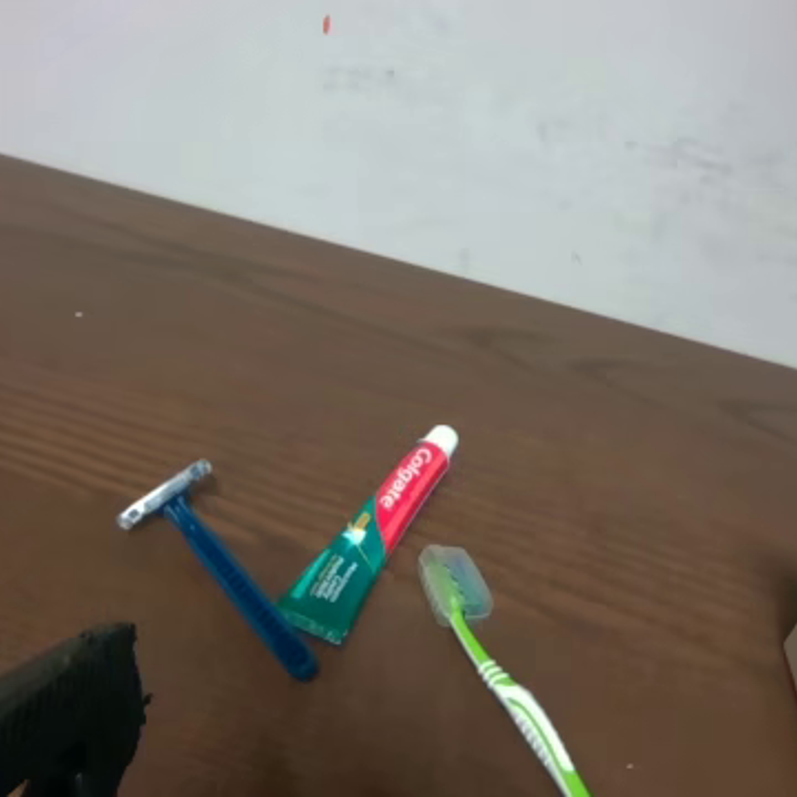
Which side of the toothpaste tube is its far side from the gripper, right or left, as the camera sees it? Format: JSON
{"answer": "left"}
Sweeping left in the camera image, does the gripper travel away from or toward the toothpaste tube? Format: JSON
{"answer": "toward"}
